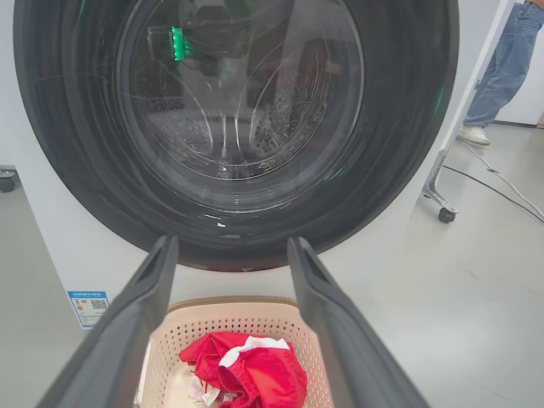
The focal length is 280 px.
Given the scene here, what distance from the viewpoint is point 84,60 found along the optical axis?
26.2 cm

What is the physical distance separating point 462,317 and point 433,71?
64.5cm

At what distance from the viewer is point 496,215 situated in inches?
47.54

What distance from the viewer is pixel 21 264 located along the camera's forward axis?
24.87 inches

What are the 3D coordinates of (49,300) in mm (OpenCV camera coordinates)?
(-501, 221, 559)

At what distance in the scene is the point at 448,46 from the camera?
28.8cm

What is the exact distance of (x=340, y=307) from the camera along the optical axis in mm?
71

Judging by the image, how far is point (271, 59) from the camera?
1.105ft

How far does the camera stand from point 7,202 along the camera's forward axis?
0.84 metres

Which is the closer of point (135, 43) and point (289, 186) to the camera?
point (135, 43)

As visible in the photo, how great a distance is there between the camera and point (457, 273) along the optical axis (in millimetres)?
854

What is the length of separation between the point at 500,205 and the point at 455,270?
2.149 ft

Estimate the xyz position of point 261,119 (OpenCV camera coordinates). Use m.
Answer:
(-0.014, -0.114, 0.379)

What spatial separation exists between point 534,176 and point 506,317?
138.9 cm

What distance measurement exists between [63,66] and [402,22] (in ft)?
1.12

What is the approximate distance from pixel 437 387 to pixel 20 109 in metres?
0.79

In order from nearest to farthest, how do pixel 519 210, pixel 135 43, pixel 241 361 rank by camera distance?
1. pixel 135 43
2. pixel 241 361
3. pixel 519 210

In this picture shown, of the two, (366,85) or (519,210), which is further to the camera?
(519,210)

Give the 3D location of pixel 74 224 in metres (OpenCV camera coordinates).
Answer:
(-0.286, 0.031, 0.367)

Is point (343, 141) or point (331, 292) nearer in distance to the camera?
point (331, 292)

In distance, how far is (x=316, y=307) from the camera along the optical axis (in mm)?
76

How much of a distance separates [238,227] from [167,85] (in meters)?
0.21

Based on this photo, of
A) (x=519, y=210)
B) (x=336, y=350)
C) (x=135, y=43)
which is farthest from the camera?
(x=519, y=210)
